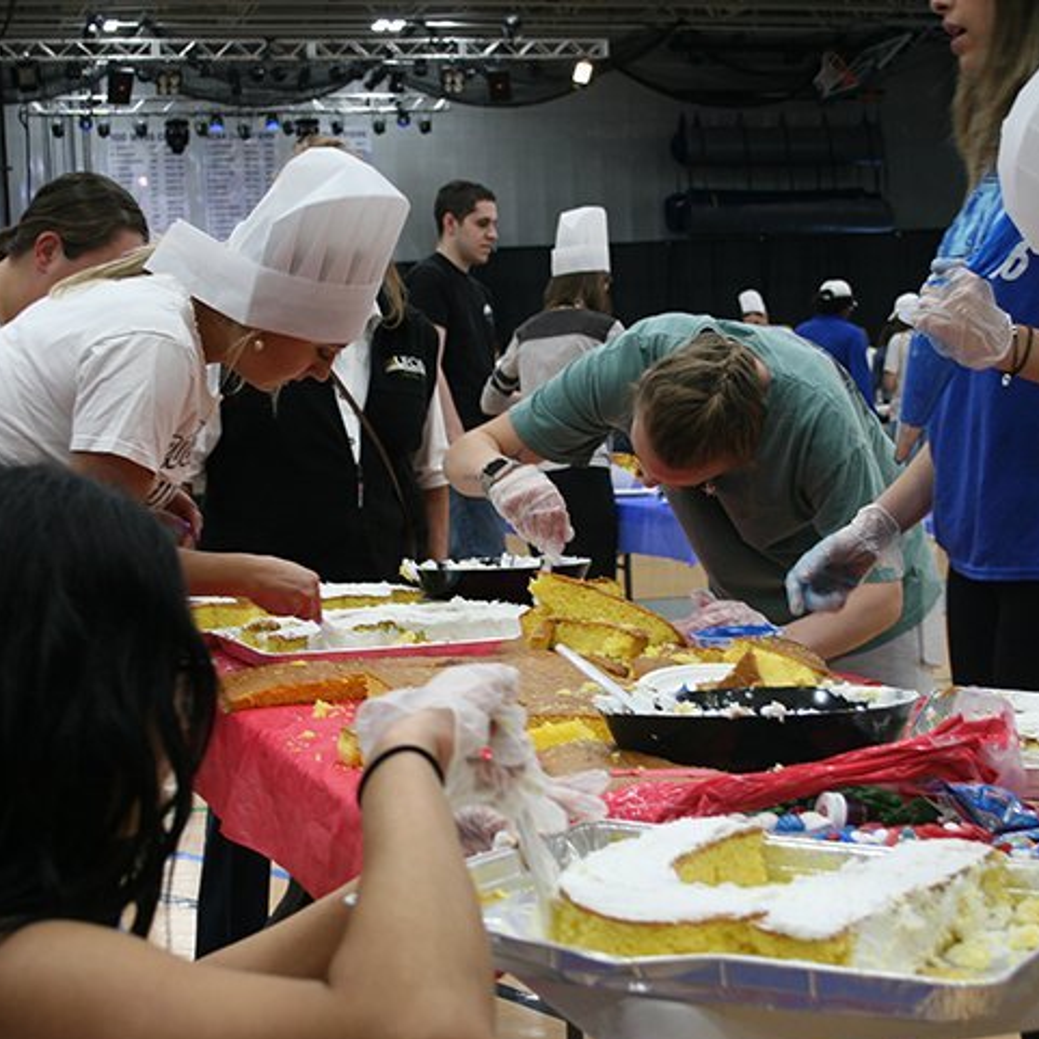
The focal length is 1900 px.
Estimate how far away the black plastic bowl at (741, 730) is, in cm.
179.4
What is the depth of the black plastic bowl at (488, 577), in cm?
312.7
